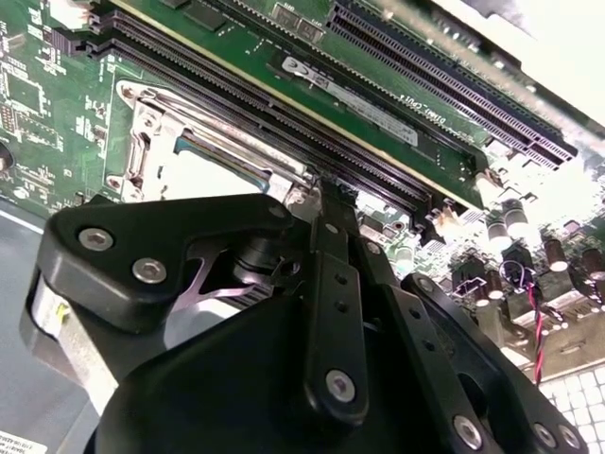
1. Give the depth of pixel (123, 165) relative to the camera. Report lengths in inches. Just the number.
7.0
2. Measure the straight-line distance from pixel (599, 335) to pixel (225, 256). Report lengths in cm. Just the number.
15.0
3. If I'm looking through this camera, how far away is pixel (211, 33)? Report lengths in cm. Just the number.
10.3
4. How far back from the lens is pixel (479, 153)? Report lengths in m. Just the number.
0.132
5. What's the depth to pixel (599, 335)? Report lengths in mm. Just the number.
148
